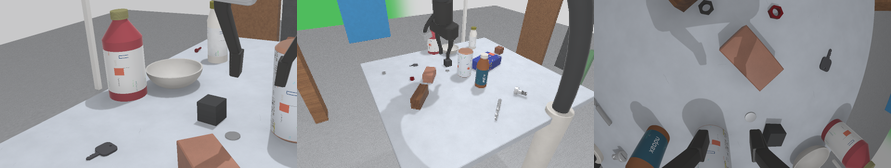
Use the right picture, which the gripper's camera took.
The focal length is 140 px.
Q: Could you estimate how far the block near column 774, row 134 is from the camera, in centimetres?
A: about 23.1 cm
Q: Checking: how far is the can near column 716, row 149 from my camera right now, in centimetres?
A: about 18.6 cm
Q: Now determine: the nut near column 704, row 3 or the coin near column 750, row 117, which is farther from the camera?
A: the coin
